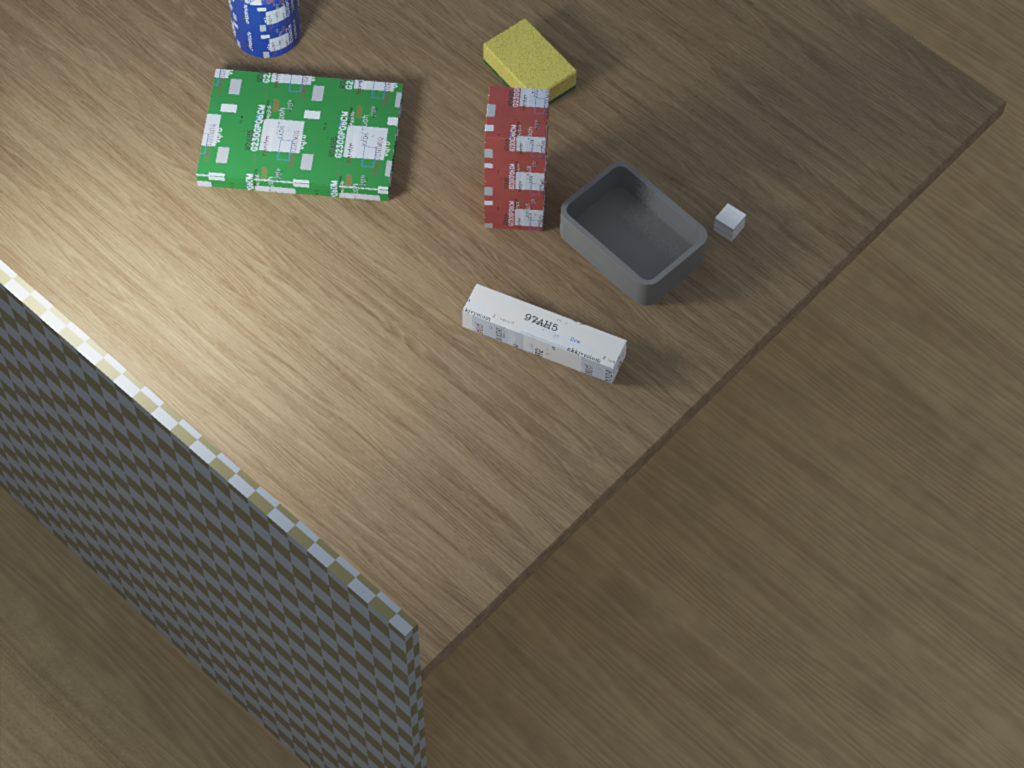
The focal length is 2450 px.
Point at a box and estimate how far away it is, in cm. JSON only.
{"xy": [516, 157], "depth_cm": 293.5}
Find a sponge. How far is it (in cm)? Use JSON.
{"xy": [529, 61], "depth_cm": 315.7}
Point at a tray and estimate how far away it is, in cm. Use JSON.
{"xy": [633, 233], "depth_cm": 306.8}
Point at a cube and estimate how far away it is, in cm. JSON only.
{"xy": [729, 222], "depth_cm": 304.8}
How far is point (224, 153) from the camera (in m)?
3.097
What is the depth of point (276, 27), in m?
3.145
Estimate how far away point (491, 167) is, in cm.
295.7
